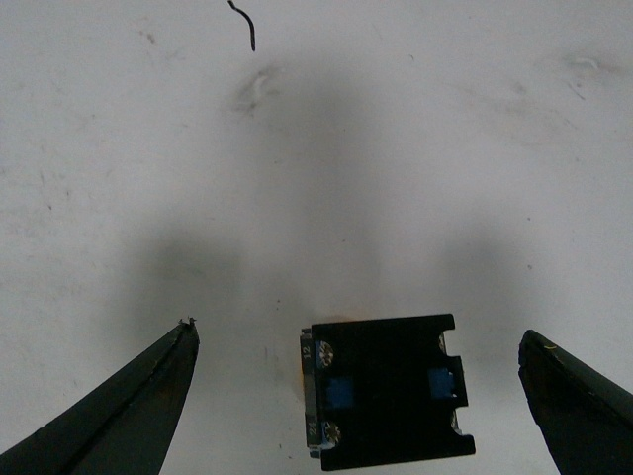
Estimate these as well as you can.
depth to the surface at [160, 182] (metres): 0.173
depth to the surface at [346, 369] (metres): 0.085
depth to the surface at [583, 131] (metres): 0.193
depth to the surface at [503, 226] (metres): 0.176
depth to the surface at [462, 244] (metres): 0.172
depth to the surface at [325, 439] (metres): 0.081
